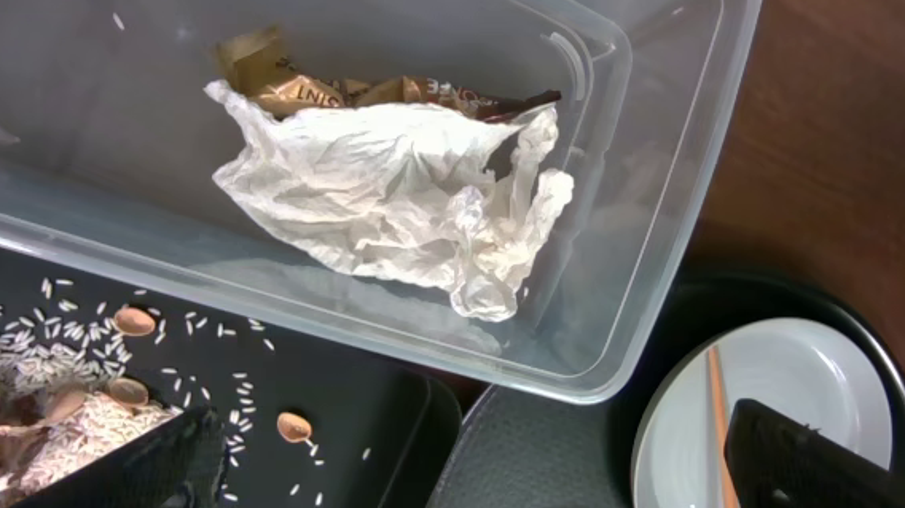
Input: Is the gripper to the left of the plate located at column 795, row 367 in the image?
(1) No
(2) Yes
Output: (2)
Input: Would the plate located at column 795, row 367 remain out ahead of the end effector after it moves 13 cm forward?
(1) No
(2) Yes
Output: (2)
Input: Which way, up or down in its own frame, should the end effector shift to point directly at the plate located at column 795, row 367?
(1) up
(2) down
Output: (2)
